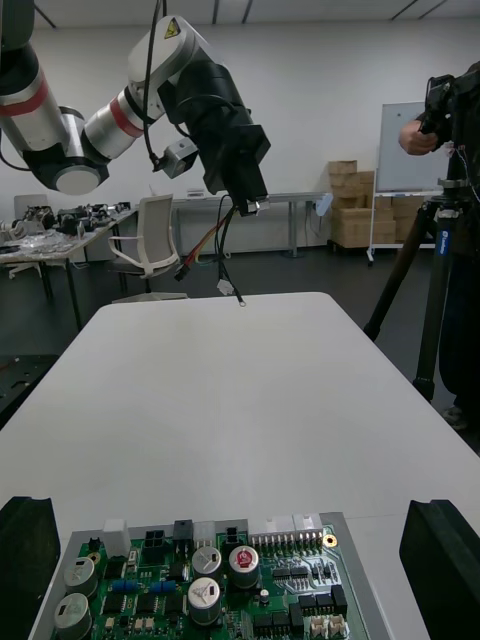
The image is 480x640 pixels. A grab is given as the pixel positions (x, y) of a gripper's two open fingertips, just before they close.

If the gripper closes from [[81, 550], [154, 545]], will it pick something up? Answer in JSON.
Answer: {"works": true}

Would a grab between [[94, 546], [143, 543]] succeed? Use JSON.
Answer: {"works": true}

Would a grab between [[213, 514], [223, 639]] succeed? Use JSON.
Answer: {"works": true}

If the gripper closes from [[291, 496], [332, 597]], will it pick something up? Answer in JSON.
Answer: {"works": false, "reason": "slips"}

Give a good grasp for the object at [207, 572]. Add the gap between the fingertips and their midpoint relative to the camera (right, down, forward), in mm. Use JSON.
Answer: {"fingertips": [[170, 518], [271, 596]], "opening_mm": 89, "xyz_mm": [-12, 150, 251]}

